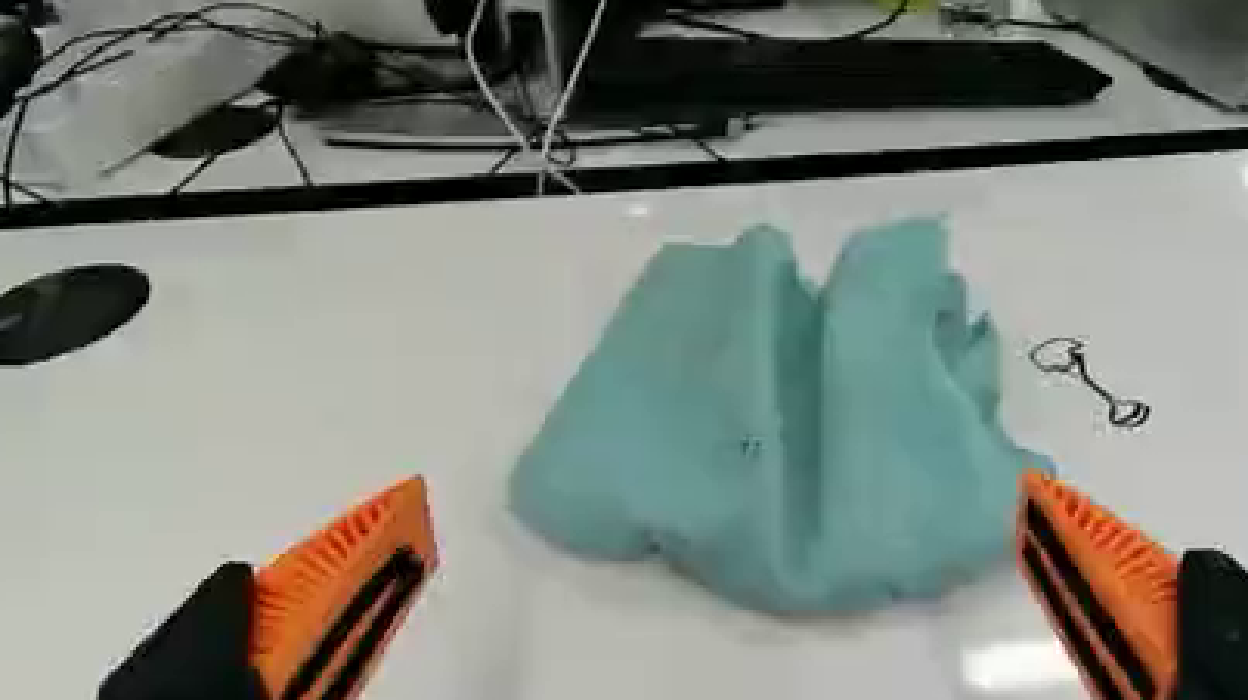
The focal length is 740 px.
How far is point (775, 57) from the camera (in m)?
0.62
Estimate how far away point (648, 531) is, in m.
0.28
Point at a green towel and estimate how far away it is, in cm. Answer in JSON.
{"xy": [766, 432], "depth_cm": 29.9}
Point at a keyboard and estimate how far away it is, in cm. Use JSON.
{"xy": [642, 75], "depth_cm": 58.6}
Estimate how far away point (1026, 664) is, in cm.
25.6
